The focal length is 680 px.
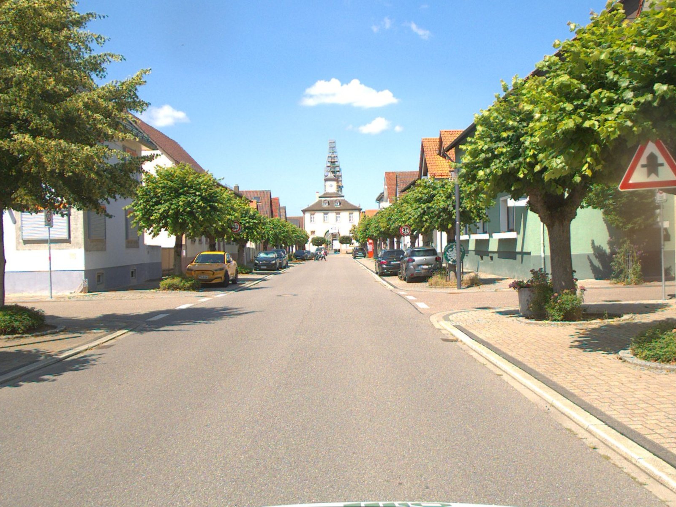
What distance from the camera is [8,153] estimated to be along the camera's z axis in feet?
43.1

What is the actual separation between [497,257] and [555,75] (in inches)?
999

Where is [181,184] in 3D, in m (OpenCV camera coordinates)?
(-6.35, -2.67, 27.82)

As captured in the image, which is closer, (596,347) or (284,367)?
(284,367)

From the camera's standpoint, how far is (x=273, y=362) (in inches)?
367

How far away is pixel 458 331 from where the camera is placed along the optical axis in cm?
1312

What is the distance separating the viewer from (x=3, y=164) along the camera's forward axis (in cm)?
1334

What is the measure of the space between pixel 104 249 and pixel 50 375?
21411 millimetres

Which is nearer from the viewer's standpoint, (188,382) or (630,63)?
(630,63)

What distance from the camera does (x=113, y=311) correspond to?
19.3 meters

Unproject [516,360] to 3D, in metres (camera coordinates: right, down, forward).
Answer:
(2.49, 1.42, 9.47)

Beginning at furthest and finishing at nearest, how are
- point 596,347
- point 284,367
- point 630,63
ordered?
point 596,347, point 284,367, point 630,63

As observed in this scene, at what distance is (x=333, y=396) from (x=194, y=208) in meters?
21.3

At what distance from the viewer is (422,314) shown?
16288 millimetres

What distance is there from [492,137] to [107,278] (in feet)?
71.0

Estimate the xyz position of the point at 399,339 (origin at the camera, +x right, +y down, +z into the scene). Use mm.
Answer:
(1094, 1452, 12068)

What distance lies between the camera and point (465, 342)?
11909mm

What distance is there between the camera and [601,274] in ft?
89.0

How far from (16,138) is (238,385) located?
6777 mm

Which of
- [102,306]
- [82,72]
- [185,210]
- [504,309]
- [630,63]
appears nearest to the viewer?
[630,63]

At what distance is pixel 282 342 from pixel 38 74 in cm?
659

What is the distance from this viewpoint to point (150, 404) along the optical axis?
23.0ft

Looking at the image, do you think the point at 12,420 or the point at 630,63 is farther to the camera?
the point at 630,63
